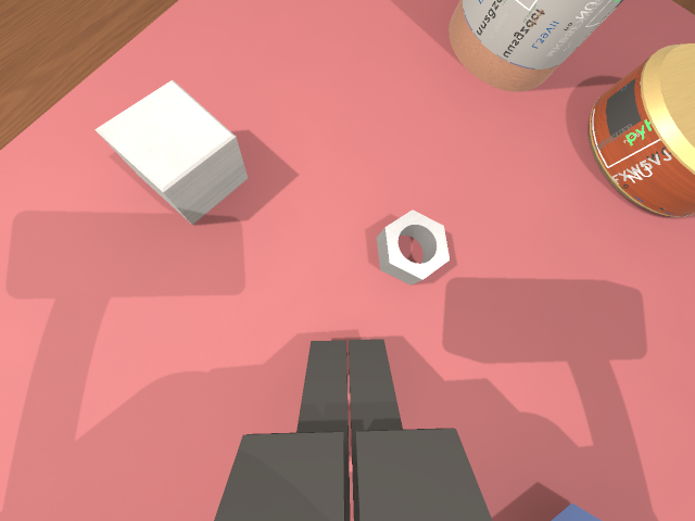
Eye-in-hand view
measured depth of the can seen at (x=651, y=132) (cm) = 14
measured depth of the block seen at (x=178, y=150) (cm) = 10
measured depth of the point at (x=521, y=165) (cm) = 16
measured depth of the nut seen at (x=426, y=239) (cm) = 13
measured depth of the point at (x=188, y=232) (cm) = 12
measured depth of the point at (x=292, y=3) (cm) = 16
the point at (x=559, y=50) distance to camera (cm) = 15
viewer distance to the point at (x=182, y=223) (cm) = 12
